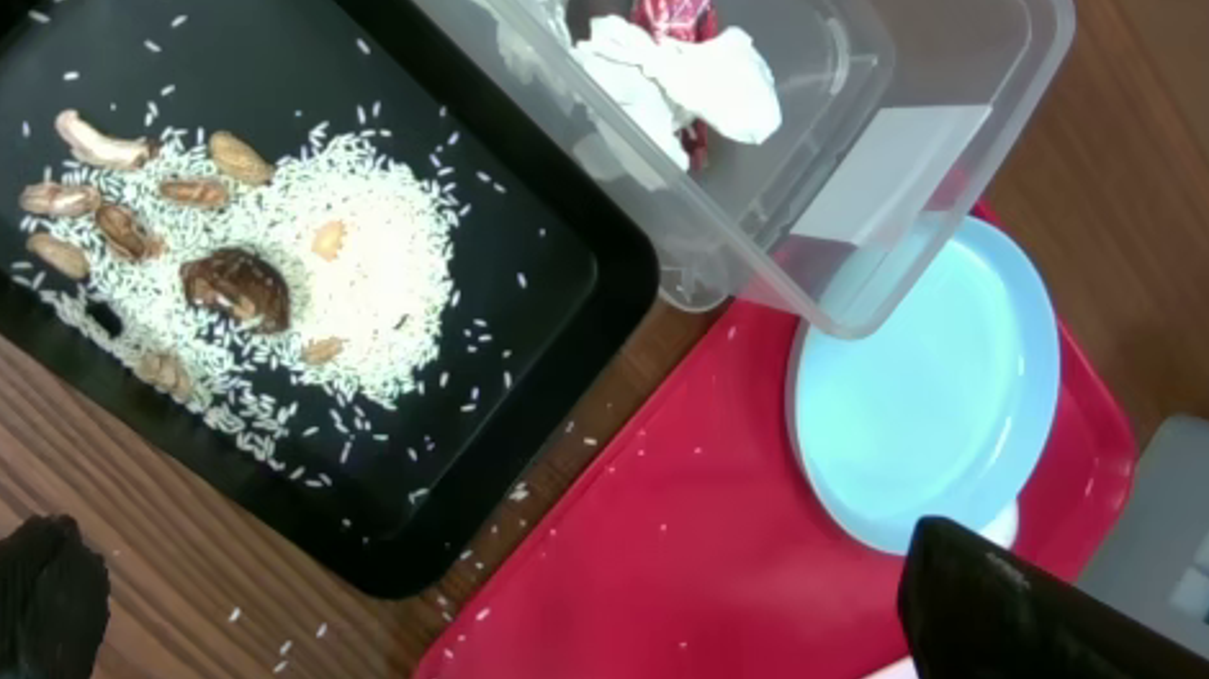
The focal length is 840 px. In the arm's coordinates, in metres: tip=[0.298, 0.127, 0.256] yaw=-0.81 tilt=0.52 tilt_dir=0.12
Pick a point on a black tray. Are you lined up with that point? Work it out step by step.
Black tray: at (304, 42)
Spot straight below the gripper: (291, 319)
Offset right in the picture ≈ 0.005 m
Offset up in the picture ≈ 0.113 m
Picture right, in the arm's axes = (cos(yaw), sin(yaw)) = (cos(-0.81), sin(-0.81)) = (0.689, -0.724)
Picture up, in the arm's axes = (-sin(yaw), cos(yaw)) = (0.724, 0.689)
Move = offset right × picture right + offset up × picture up = 0.005 × (0.689, -0.724) + 0.113 × (0.724, 0.689) = (0.085, 0.074) m
New position = tip + move = (0.298, 0.127) + (0.085, 0.074) = (0.383, 0.201) m
Distance to move = √(0.085² + 0.074²) = 0.113 m
Lined up (within 0.02 m)? 0.113 ≥ 0.02, so no
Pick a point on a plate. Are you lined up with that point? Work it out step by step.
Plate: at (922, 407)
Spot straight below the gripper: (291, 319)
Offset right in the picture ≈ 0.343 m
Offset up in the picture ≈ -0.059 m
Picture right, in the arm's axes = (cos(yaw), sin(yaw)) = (cos(-0.81), sin(-0.81)) = (0.689, -0.724)
Picture up, in the arm's axes = (-sin(yaw), cos(yaw)) = (0.724, 0.689)
Move = offset right × picture right + offset up × picture up = 0.343 × (0.689, -0.724) + (-0.059) × (0.724, 0.689) = (0.194, -0.289) m
New position = tip + move = (0.298, 0.127) + (0.194, -0.289) = (0.492, -0.162) m
Distance to move = √(0.194² + (-0.289)²) = 0.348 m
Lined up (within 0.02 m)? 0.348 ≥ 0.02, so no
